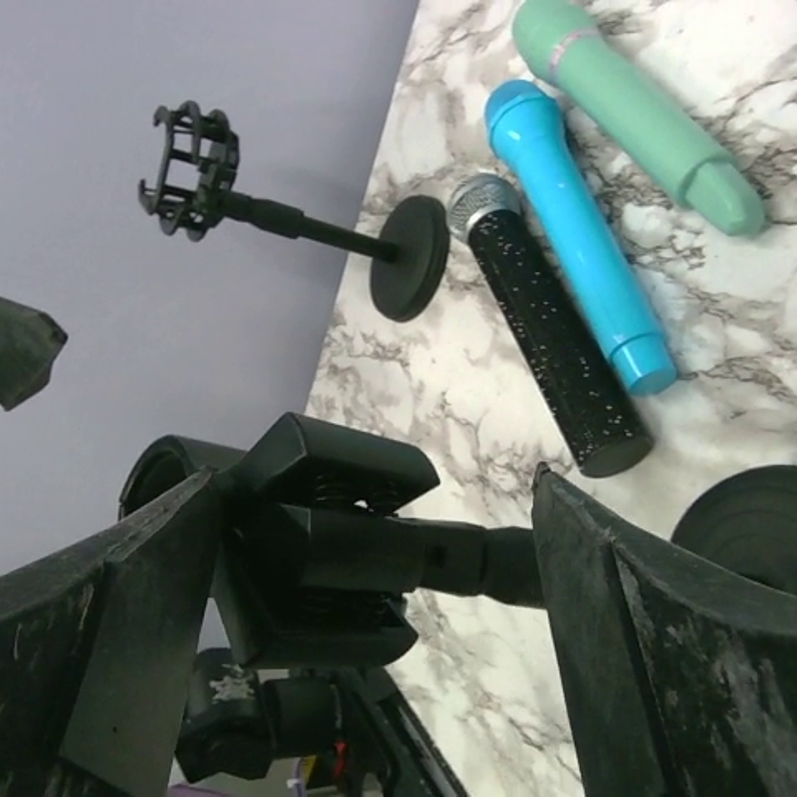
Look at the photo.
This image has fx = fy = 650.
Is the pixel column number of the blue microphone at (523, 117) lower than that of the image's centre column?
no
If this image loads line by line from the bottom up, which of the green microphone at (560, 42) or the black glitter microphone at (593, 410) appears on screen first?
the black glitter microphone
Is the blue microphone at (523, 117) inside a full-height crop that spans from the image's right edge to the gripper?
yes
If the camera wanted to lean toward the black glitter microphone at (593, 410), which way would it lean, left or right?
right
If you kept only the pixel columns with index below width / 2, would the green microphone at (560, 42) still be visible?
no
